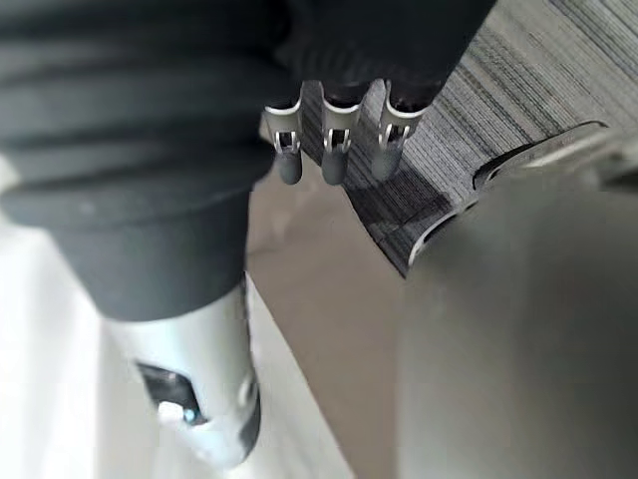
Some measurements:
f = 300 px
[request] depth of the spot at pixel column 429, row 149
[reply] 57.6 centimetres
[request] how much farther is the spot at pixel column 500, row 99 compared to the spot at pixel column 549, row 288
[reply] 43.5 centimetres
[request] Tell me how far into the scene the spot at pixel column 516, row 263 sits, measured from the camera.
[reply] 10.9 centimetres
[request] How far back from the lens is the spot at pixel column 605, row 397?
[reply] 6.8 centimetres
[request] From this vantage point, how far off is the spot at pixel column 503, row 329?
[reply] 9.8 centimetres
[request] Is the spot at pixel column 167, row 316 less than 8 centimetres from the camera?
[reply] yes
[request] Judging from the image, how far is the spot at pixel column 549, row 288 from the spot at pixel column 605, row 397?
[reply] 3.5 centimetres
